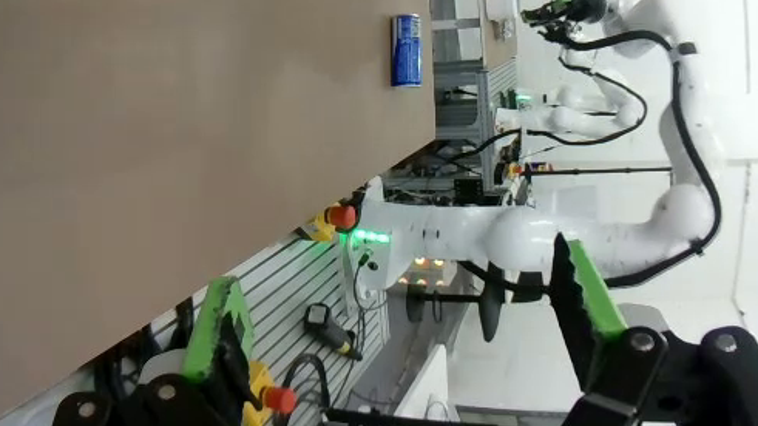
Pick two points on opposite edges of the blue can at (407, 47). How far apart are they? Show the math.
True size ~ 13.3 cm
Endpoints: (407, 14), (407, 85)
Apparent size = 85 - 14 = 71 px
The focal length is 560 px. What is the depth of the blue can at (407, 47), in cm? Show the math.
Distance = focal length * true size / apparent size = 560 * 13.3 / 71 = 104.9 cm
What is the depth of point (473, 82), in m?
2.99
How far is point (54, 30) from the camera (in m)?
0.37
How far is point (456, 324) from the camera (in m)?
4.31
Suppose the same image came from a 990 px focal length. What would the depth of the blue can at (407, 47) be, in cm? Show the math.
Distance = focal length * true size / apparent size = 990 * 13.3 / 71 = 185.5 cm
